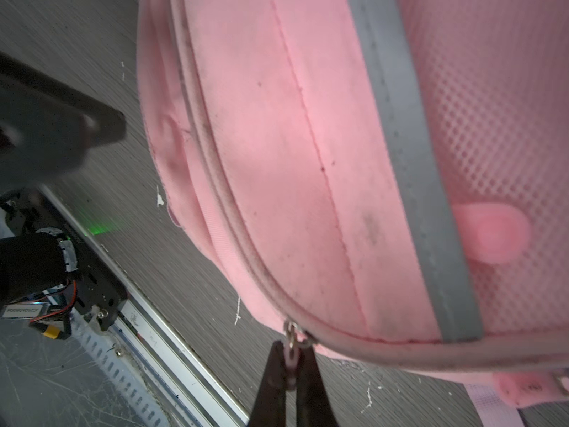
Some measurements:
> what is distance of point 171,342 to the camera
27.8 cm
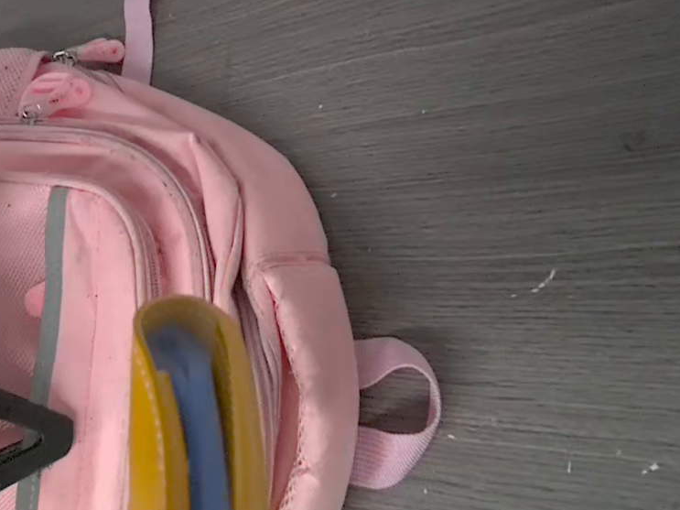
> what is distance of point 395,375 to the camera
29.4 cm
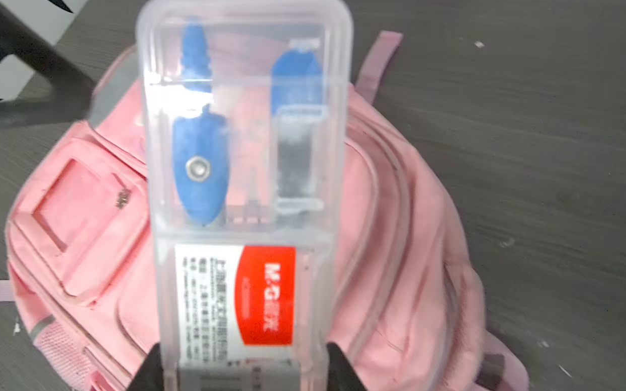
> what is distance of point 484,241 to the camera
33.2 cm
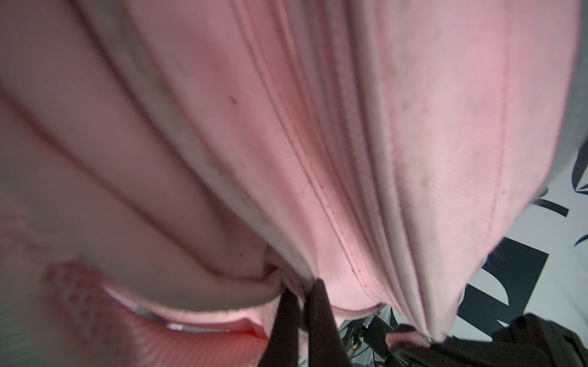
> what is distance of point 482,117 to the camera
5.4 cm
